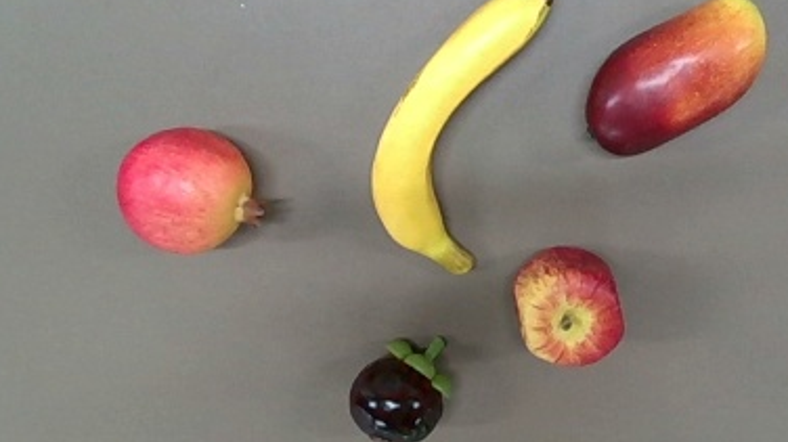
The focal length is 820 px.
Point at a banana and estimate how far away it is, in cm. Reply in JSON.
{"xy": [441, 114], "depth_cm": 49.1}
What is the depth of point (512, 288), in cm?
55.0
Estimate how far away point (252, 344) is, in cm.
56.3
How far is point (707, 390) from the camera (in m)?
0.564
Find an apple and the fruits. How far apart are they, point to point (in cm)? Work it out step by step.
Apple: pixel (568, 306), depth ≈ 48.8 cm
Fruits: pixel (397, 401), depth ≈ 51.7 cm
Gap in the image plane ≈ 12.5 cm
Depth gap = 51.7 - 48.8 = 2.9 cm
Straight-line distance = √(gap in the image plane² + depth gap²) = √(12.5² + 2.9²) = 12.8 cm
